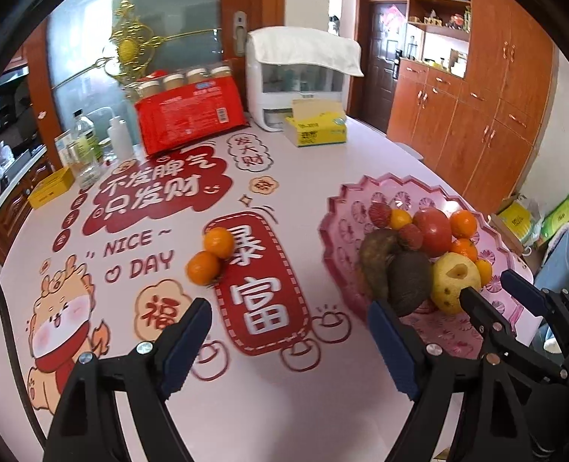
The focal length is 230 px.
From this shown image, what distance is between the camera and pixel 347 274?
0.682 ft

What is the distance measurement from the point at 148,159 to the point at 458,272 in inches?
26.09

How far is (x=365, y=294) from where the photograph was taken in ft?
0.669

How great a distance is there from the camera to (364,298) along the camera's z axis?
195mm

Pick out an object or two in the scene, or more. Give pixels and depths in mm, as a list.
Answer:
- red apple (432, 227): 242 mm
- dark avocado (410, 287): 197 mm
- yellow pear (455, 283): 190 mm
- darkened banana (378, 253): 221 mm
- pink fruit tray (335, 219): 247 mm
- printed table cover (251, 399): 168 mm

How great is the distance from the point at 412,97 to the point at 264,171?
1955 mm

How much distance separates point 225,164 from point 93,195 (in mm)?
339

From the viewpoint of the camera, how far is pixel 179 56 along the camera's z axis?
1.623ft

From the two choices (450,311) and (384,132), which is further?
(384,132)

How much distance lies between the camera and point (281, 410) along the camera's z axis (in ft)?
0.527

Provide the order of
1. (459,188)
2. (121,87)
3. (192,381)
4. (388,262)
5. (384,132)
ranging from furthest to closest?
(384,132) → (459,188) → (121,87) → (388,262) → (192,381)

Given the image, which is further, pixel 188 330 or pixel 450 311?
pixel 450 311

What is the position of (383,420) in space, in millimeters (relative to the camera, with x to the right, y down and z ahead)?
(94, 178, 146)

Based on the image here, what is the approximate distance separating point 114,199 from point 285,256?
38.2 centimetres

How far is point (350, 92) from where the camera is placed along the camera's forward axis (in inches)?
107.52

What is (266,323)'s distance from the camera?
225mm

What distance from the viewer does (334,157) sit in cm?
48.4

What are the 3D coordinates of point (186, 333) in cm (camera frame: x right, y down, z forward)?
(-4.0, 4.2, 8.2)
